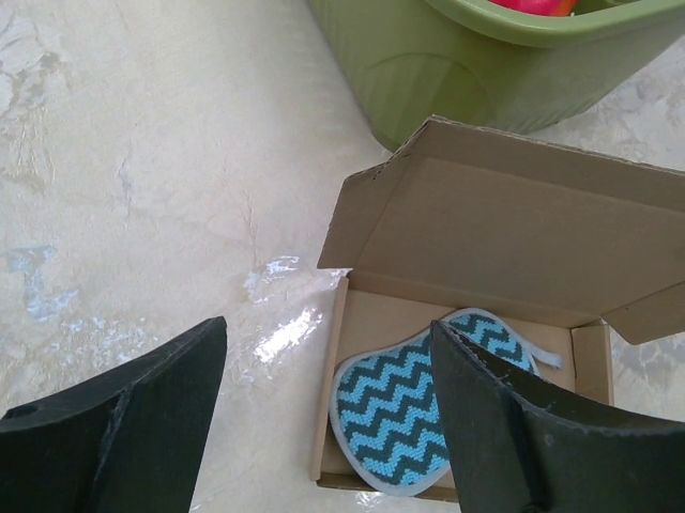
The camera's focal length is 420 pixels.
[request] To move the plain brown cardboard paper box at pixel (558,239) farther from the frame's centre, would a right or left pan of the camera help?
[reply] Left
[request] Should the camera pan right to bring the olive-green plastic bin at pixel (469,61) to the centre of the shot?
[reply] Yes
